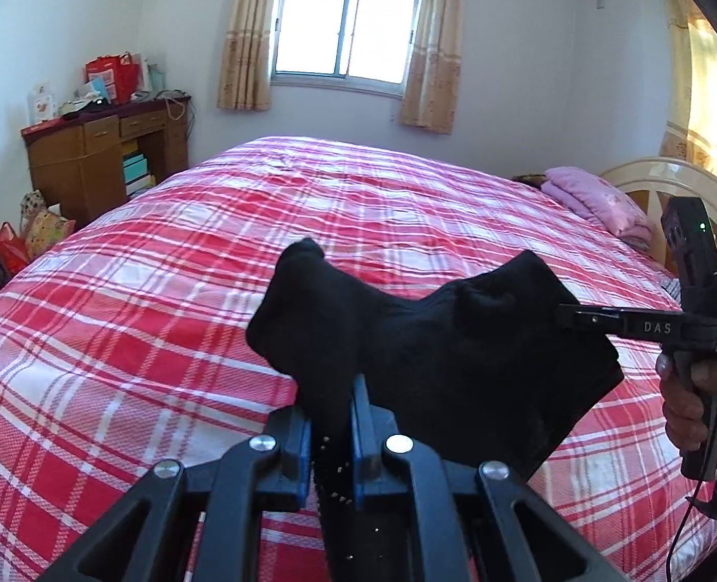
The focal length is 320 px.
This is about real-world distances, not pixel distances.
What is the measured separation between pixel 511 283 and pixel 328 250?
26.1cm

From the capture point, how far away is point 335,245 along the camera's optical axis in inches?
17.20

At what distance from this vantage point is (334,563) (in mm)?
81

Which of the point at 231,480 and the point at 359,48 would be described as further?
the point at 359,48

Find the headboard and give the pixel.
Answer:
(689, 188)

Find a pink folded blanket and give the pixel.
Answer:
(597, 199)

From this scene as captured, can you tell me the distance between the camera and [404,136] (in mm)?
2033

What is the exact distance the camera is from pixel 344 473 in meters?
0.095

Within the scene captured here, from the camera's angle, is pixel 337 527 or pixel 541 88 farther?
pixel 541 88

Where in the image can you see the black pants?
(443,342)

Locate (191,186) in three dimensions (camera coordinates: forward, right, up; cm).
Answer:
(50.2, -30.6, 19.9)

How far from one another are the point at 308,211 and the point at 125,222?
30.3 centimetres

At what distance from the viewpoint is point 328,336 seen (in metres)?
0.117

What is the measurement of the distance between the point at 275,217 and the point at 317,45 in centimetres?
211.0

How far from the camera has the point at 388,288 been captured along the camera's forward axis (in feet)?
1.217

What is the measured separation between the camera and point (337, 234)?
0.469m

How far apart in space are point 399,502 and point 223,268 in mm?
321

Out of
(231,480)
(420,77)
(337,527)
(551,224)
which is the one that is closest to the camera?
(231,480)

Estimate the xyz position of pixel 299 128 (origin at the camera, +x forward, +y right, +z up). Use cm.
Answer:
(202.8, -39.9, 117.6)

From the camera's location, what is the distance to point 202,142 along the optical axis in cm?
201.8
